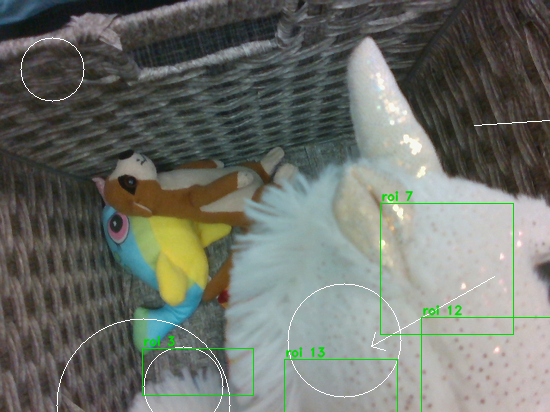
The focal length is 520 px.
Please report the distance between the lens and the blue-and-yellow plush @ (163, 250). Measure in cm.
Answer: 40.0
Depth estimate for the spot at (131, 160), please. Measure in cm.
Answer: 38.3
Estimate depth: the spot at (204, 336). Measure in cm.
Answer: 46.7
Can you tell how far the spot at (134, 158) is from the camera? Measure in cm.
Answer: 38.3
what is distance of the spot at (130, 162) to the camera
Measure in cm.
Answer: 38.2
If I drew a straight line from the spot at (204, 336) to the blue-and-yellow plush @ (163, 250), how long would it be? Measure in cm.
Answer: 10.9
